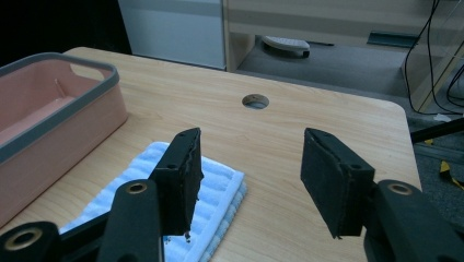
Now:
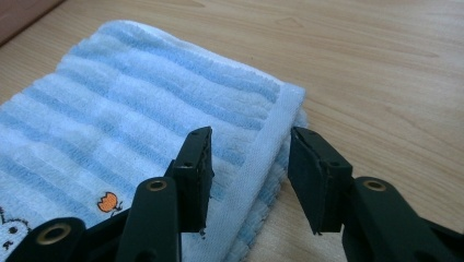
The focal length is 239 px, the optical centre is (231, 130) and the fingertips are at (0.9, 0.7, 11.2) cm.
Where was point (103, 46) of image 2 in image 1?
[154, 154]
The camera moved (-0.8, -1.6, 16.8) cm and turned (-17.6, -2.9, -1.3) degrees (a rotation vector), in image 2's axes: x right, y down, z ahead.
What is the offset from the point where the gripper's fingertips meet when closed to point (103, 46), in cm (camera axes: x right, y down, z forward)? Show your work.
Match in image 1: (154, 154)
Lens distortion: small
Corrected for the turn = (154, 154) rotated by (17.6, 2.9, 1.3) degrees = (166, 78)
Disparity in x = 166 - 103 = 63 px
Pixels from centre = 166 - 231 = -65 px
Depth = (focal length * move right - pixels from centre * move ahead) / disparity = (239 * (-0.8) - (-65) * 16.8) / 63 = (-191.2 - (-1092)) / 63 = 900.8 / 63 = 14.3 cm
Right of the camera ≈ -7.8 cm
Down from the camera ≈ -5.1 cm
Offset = (right, down, depth) - fingertips = (-7.8, -5.1, 14.3) - (0.9, 0.7, 11.2) = (-8.7, -5.8, 3.1) cm
Between the fingers? no
